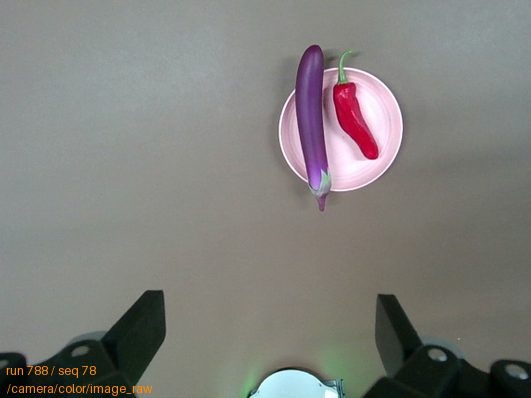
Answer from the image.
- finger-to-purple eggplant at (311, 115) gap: 0.406 metres.
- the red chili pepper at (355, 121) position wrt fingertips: 0.106 metres right, 0.116 metres up, 0.411 metres forward.
